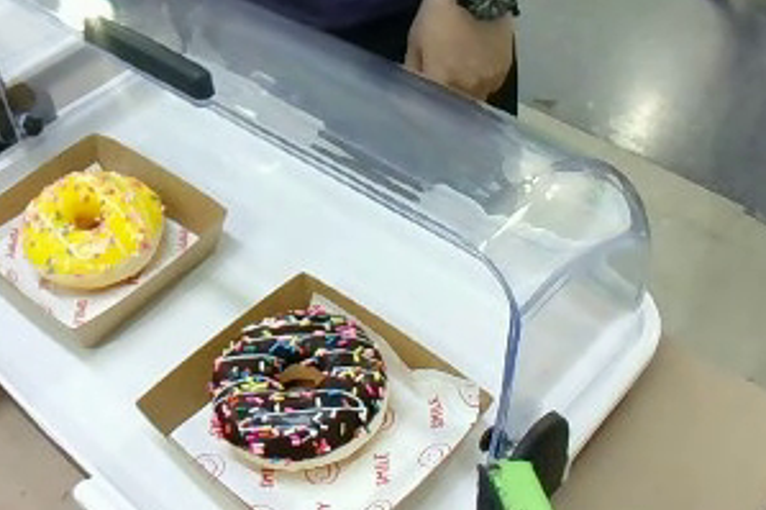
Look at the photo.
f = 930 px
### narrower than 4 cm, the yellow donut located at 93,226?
No.

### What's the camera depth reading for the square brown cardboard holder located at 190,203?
60.4 cm.

